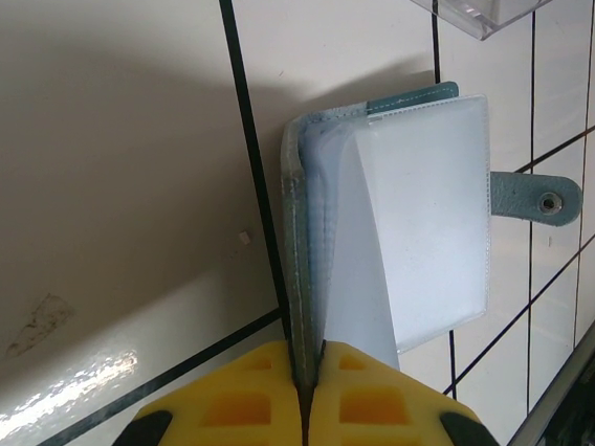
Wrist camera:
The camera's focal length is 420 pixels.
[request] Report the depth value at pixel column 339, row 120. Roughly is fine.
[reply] It's roughly 13cm from the lens.
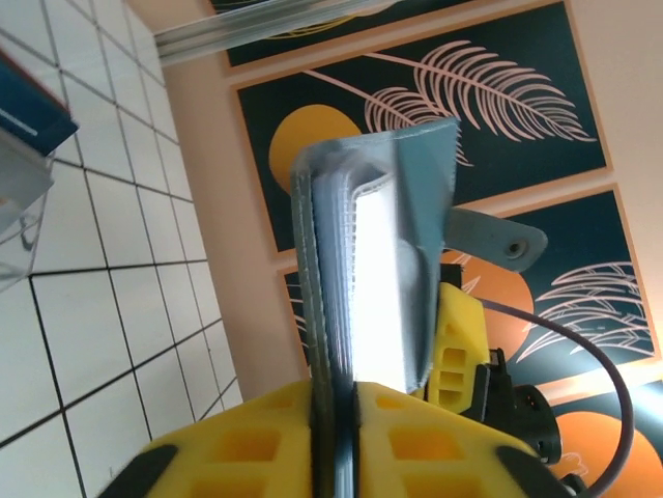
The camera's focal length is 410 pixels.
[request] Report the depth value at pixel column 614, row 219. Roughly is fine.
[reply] It's roughly 72cm from the lens.
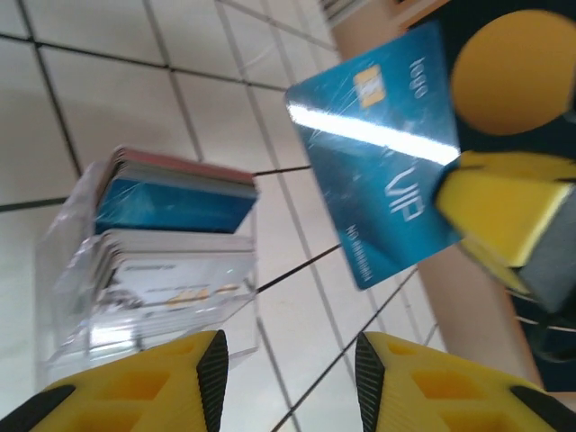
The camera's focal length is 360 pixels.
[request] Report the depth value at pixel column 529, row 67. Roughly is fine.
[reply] It's roughly 53cm from the lens.
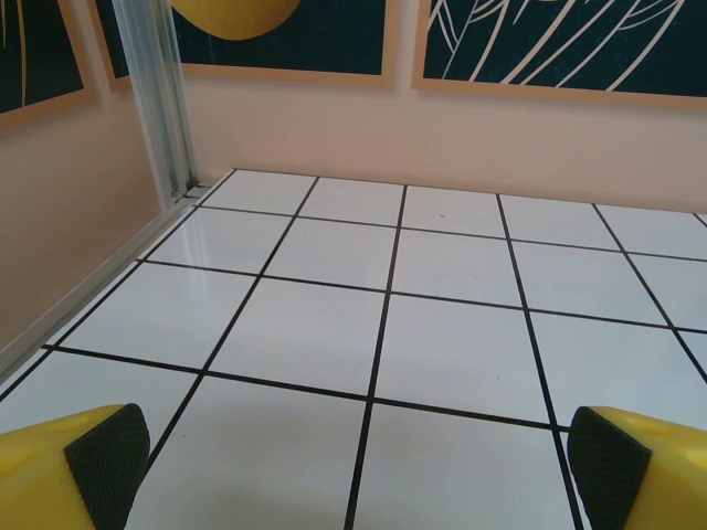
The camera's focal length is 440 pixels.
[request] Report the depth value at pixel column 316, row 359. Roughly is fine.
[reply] It's roughly 27cm from the lens.
